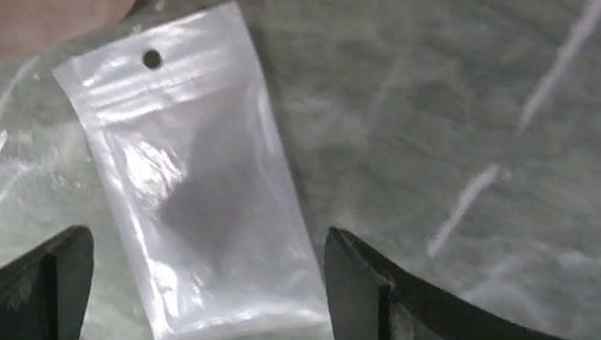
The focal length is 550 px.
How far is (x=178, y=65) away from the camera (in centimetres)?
15.7

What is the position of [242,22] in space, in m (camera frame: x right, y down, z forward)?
(-0.017, -0.042, 0.155)

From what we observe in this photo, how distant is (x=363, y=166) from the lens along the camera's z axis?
0.533ft

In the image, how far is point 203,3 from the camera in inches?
6.19

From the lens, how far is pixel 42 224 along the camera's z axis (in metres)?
0.18

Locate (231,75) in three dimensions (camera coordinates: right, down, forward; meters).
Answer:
(-0.020, -0.027, 0.157)

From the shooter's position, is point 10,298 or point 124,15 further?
point 124,15

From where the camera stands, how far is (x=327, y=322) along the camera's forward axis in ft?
0.57

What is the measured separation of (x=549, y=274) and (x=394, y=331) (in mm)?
92

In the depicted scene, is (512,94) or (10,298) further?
(512,94)

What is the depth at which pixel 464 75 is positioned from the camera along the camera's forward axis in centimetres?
15.4

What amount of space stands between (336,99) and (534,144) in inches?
2.11

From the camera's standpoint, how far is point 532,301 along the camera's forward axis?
0.17 metres

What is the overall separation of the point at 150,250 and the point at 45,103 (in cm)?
5.8

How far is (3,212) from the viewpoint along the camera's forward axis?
7.05 inches

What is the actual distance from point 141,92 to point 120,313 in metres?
0.08

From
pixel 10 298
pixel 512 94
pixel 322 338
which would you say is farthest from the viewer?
pixel 322 338

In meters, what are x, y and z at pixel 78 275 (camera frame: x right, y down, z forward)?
(-0.057, 0.027, 0.137)

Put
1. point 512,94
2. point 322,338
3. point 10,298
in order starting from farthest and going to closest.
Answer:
point 322,338 > point 512,94 > point 10,298

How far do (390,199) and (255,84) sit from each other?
0.05 meters

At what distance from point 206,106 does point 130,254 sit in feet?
0.18

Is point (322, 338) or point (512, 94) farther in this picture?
point (322, 338)

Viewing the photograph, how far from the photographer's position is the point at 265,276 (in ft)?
0.55
